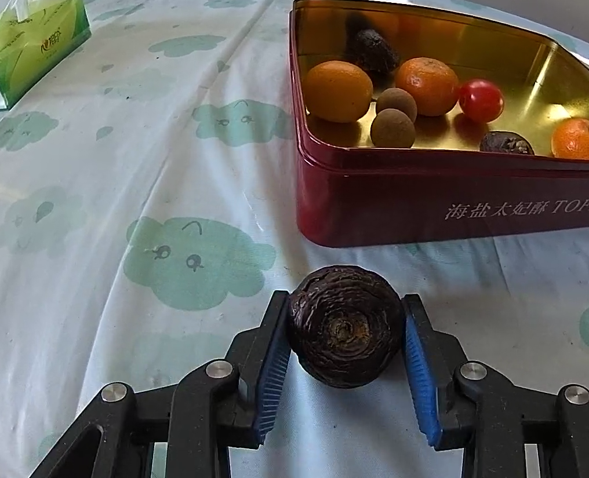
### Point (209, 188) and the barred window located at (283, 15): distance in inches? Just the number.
Not visible

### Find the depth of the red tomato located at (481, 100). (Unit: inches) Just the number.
7.4

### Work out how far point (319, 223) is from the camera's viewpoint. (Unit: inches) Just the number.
5.5

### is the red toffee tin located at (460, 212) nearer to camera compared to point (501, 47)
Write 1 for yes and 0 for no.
1

